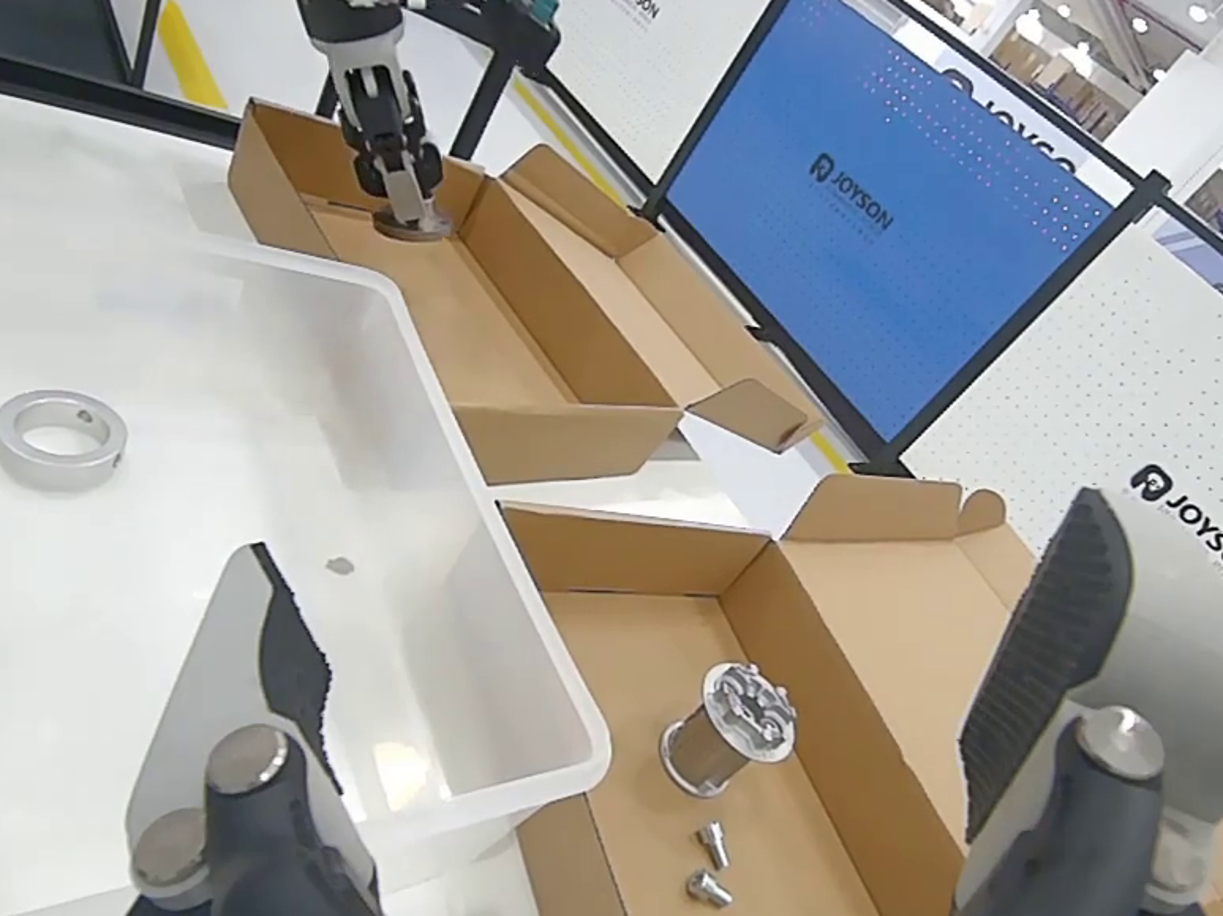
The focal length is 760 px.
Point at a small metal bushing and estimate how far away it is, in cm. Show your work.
Pixel: (745, 722)
Edges: (690, 793), (770, 683)
Apparent span = √((770 - 690)² + (793 - 683)²) = 136 px
Physical span ≈ 6.7 cm
Distance = focal length × physical span / apparent span = 760 × 6.7 / 136 = 37.4 cm
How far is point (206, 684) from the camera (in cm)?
8.7
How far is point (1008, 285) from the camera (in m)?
2.39
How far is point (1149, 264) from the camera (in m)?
2.03
